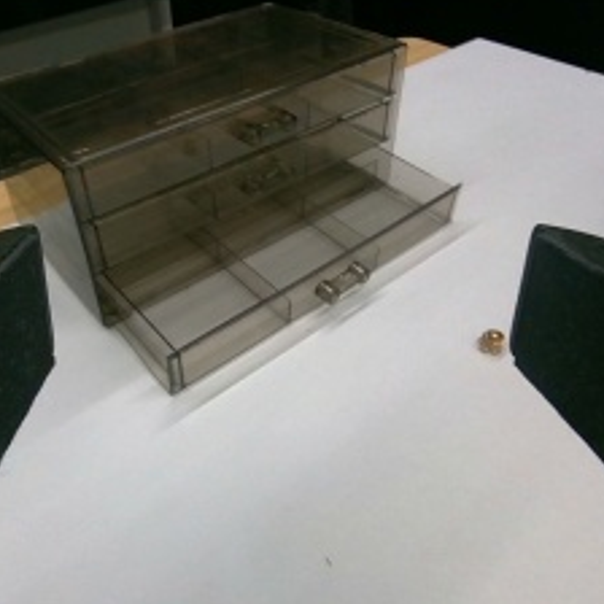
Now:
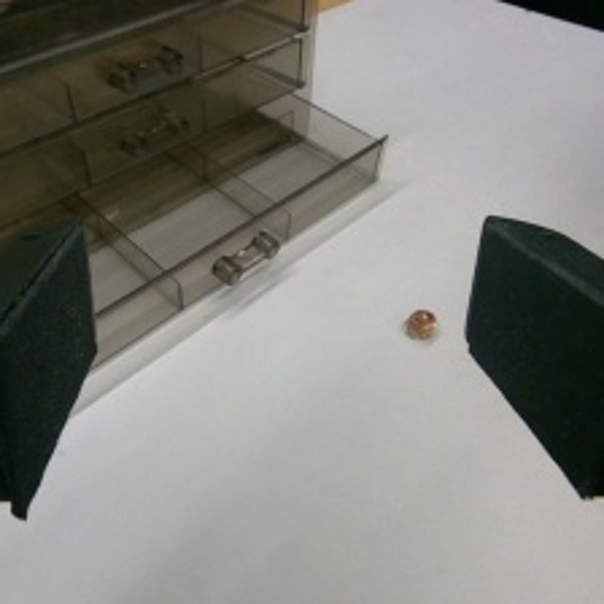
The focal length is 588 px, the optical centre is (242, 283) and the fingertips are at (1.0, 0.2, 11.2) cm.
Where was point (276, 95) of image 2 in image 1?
[364, 148]
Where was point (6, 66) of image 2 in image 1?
[170, 126]
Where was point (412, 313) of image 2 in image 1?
[484, 331]
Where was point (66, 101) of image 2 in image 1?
[207, 152]
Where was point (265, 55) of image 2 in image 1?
[358, 115]
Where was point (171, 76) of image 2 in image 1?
[286, 133]
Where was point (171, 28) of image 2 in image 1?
[288, 95]
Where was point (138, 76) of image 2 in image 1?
[262, 134]
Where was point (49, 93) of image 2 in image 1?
[196, 146]
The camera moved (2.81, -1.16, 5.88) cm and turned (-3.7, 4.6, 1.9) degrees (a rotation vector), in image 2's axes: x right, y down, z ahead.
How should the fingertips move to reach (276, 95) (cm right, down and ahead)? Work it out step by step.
Same point in image 1: (364, 148)
Lens distortion: small
Without the rotation = (364, 148) rotated by (3.7, -4.6, -1.9) degrees = (312, 106)
Disparity in x = 312 − 276 = 36 px
Pixels from centre = 312 − 242 = 70 px
Depth = (focal length × move right − pixels from centre × move ahead) / disparity = (588 × 2.81 − 70 × 5.88) / 36 = (1652.28 − 411.6) / 36 = 1240.68 / 36 = 34.5 cm
Right of the camera = (x − centre x) × depth / focal length = (276 − 242) × 34.5 / 588 = 2.0 cm
Down from the camera = (y − centre y) × depth / focal length = (95 − 283) × 34.5 / 588 = -11.0 cm
From the fingertips = (right, down, depth) − fingertips = (2.0, -11.0, 34.5) − (1.0, 0.2, 11.2) = (1.0, -11.2, 23.3) cm
Would the fingertips close on that exact spot? no
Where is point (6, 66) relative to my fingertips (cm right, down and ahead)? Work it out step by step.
Same point in image 1: (170, 126)
Lens distortion: small
Without the rotation = (170, 126) rotated by (3.7, -4.6, -1.9) degrees = (114, 85)
Disparity in x = 114 − 6 = 108 px
Pixels from centre = 114 − 242 = -128 px
Depth = (focal length × move right − pixels from centre × move ahead) / disparity = (588 × 2.81 − (-128) × 5.88) / 108 = (1652.28 − (-752.64)) / 108 = 2404.92 / 108 = 22.3 cm
Right of the camera = (x − centre x) × depth / focal length = (6 − 242) × 22.3 / 588 = -9.0 cm
Down from the camera = (y − centre y) × depth / focal length = (66 − 283) × 22.3 / 588 = -8.2 cm
From the fingertips = (right, down, depth) − fingertips = (-9.0, -8.2, 22.3) − (1.0, 0.2, 11.2) = (-10.0, -8.4, 11.1) cm
Would the fingertips close on that exact spot? no
